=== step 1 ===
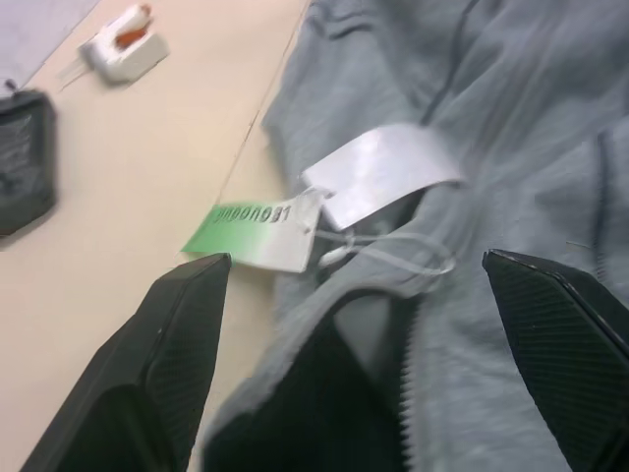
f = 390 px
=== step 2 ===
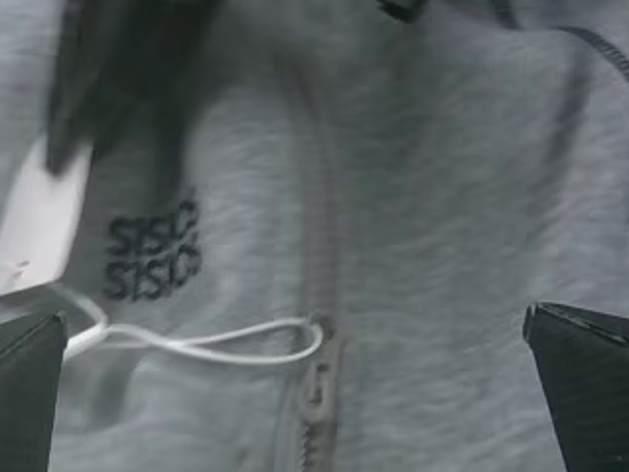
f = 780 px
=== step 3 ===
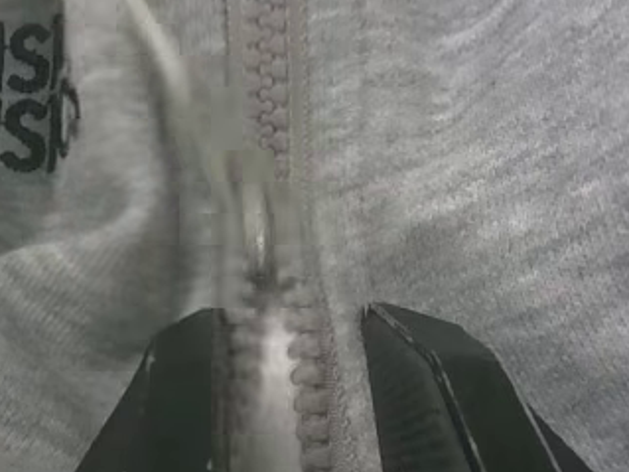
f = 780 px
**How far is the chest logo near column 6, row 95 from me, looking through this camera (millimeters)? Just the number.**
118

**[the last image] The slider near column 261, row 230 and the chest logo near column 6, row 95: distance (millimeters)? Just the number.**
47

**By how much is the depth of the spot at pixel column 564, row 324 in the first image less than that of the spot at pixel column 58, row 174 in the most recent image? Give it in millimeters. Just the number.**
45

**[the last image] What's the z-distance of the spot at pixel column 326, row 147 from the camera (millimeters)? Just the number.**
115

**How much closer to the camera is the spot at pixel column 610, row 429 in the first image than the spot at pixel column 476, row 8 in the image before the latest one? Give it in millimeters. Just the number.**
192

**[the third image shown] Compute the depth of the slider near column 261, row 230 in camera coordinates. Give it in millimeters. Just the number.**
108

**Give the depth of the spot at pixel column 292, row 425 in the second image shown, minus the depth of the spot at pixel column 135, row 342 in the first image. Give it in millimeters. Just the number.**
99

